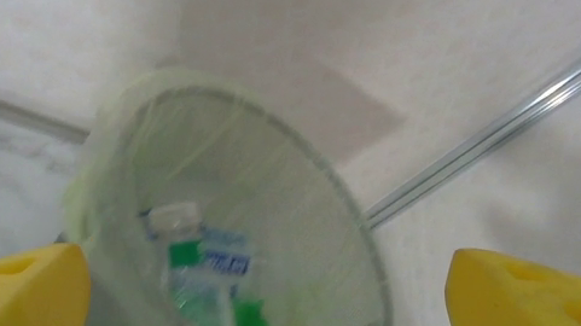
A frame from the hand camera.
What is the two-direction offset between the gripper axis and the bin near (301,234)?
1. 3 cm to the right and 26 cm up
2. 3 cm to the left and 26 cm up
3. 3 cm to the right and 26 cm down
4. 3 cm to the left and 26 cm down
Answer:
3.
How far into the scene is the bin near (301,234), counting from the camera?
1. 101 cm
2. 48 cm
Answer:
2.
